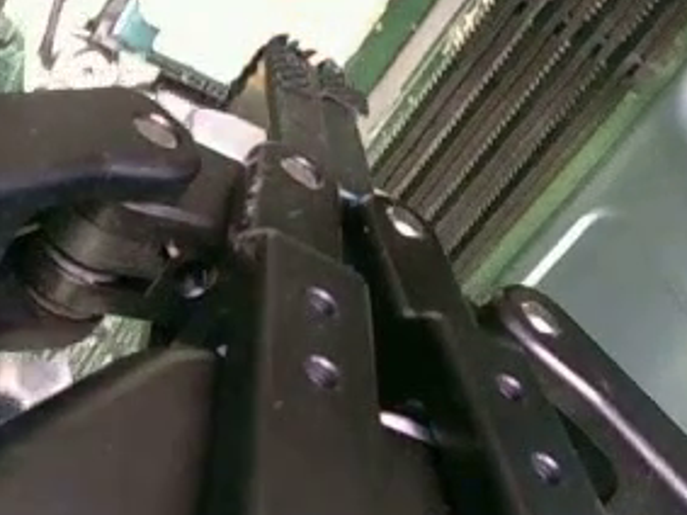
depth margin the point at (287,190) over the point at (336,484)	4cm
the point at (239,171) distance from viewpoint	12cm
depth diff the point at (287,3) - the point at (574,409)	7cm
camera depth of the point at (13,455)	7cm
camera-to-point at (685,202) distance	21cm
